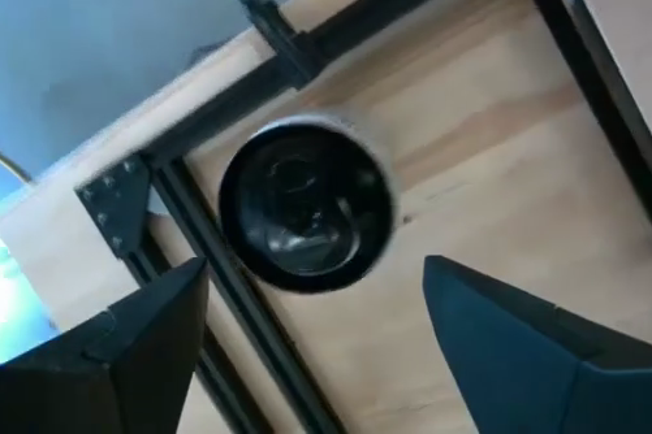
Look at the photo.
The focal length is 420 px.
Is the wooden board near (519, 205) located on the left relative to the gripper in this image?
no
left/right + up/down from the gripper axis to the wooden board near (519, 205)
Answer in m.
0.134 to the right / 0.033 down
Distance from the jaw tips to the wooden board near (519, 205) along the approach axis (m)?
0.143
